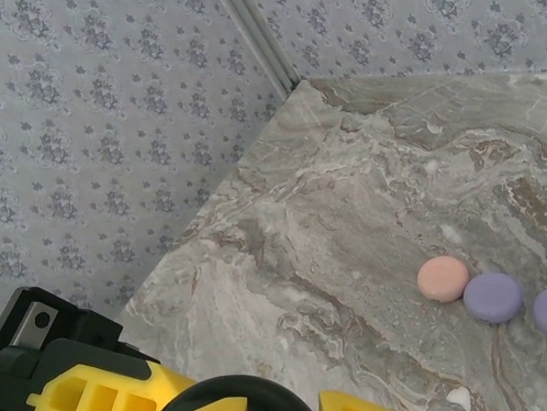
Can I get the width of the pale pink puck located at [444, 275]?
4.8 cm
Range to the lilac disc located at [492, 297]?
38.7 cm
